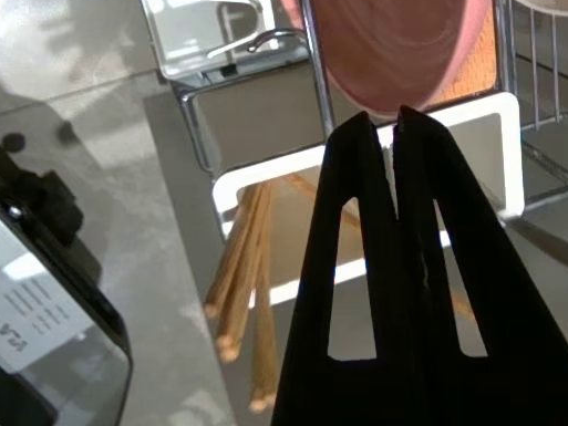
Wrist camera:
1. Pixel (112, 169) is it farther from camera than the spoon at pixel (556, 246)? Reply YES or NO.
YES
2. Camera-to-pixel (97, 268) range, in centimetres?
98.1
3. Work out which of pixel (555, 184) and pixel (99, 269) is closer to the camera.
pixel (555, 184)
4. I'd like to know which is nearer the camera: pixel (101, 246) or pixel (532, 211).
pixel (532, 211)
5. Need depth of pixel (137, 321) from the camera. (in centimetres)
103.3
